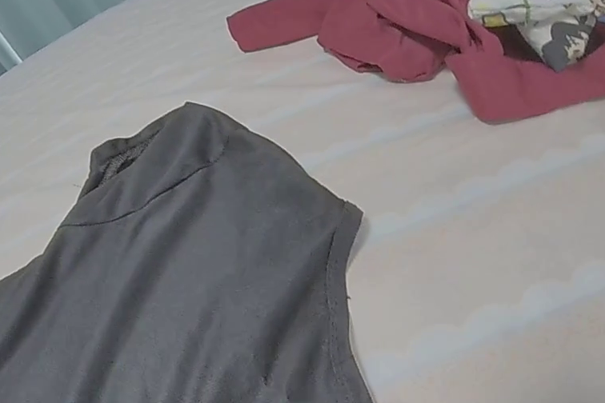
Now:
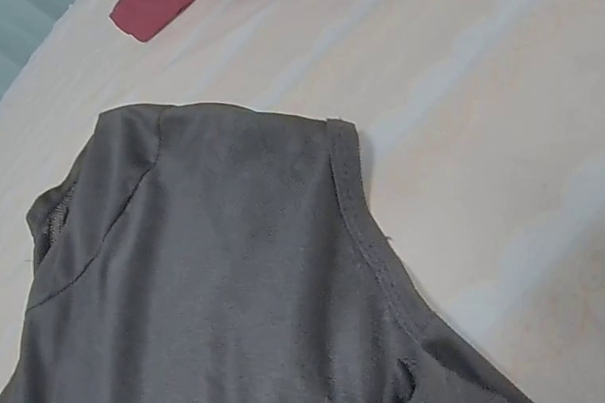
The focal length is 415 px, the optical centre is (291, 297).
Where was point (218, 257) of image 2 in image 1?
[231, 258]
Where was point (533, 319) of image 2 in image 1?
[411, 386]
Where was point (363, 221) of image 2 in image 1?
[338, 280]
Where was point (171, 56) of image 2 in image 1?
[260, 79]
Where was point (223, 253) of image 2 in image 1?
[236, 257]
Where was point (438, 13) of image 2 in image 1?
[460, 158]
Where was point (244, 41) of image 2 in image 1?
[319, 103]
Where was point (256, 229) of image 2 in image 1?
[266, 252]
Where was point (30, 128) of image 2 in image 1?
[112, 65]
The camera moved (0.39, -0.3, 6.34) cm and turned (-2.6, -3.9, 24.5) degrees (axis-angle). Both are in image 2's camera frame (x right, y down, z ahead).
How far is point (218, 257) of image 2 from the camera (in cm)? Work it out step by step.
Match in image 1: (231, 258)
Lens distortion: small
Corrected for the turn = (231, 258) rotated by (2.6, 3.9, -24.5) degrees = (244, 262)
Disparity in x = 244 - 218 = 26 px
Pixels from centre = 244 - 291 = -47 px
Depth = (focal length * move right - pixels from centre * move ahead) / disparity = (415 * 0.39 - (-47) * 6.34) / 26 = (161.85 - (-297.98)) / 26 = 459.83 / 26 = 17.7 cm
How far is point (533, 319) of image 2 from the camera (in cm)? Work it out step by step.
Match in image 1: (411, 386)
Lens distortion: too large to triangulate
Depth by eye ~ 11.0 cm
